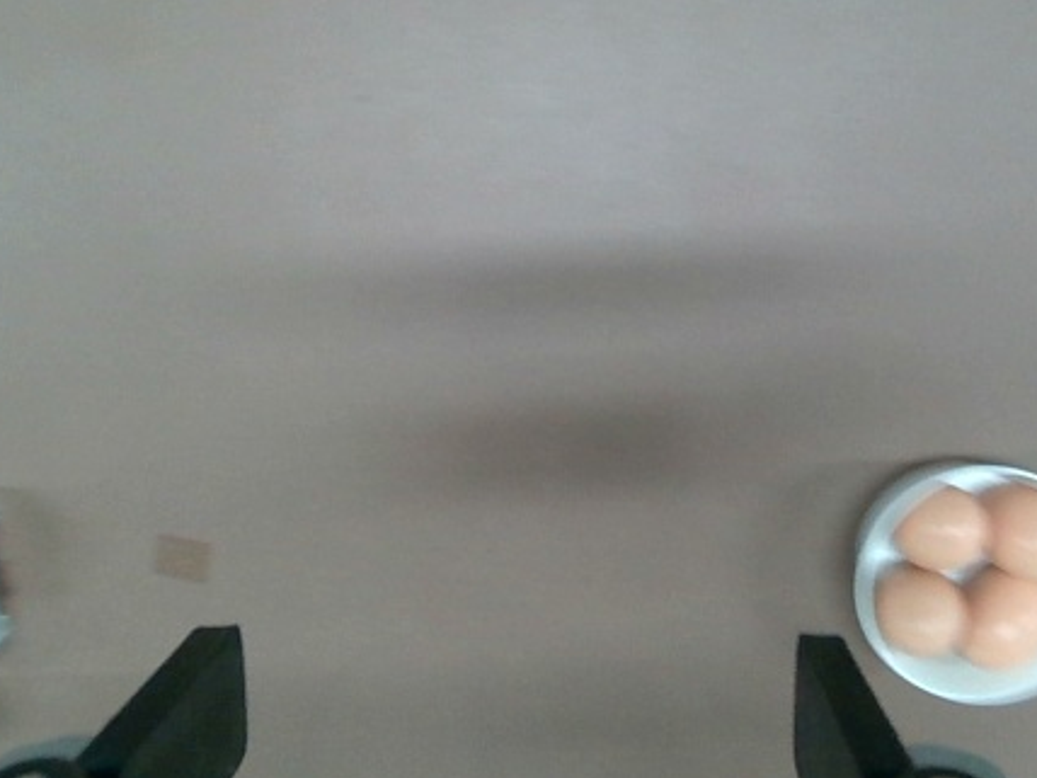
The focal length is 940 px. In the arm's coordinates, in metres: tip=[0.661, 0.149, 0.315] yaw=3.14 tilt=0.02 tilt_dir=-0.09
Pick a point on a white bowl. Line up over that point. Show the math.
White bowl: pixel (866, 580)
Where the gripper would land: (576, 357)
Gap right in the image ≈ 0.141 m
Gap up in the image ≈ -0.108 m
Image right, in the arm's axes = (cos(yaw), sin(yaw)) = (cos(3.14), sin(3.14)) = (-1.000, 0.002)
Image up, in the arm's axes = (-sin(yaw), cos(yaw)) = (-0.002, -1.000)
Move = gap right * image right + gap up * image up = 0.141 * (-1.000, 0.002) + (-0.108) * (-0.002, -1.000) = (-0.141, 0.108) m
Target = tip + move = (0.661, 0.149) + (-0.141, 0.108) = (0.520, 0.257) m
Length of the move = sqrt((-0.141)^2 + 0.108^2) = 0.178 m
Lined up before moving (within 0.02 m)? 0.178 >= 0.02, so no
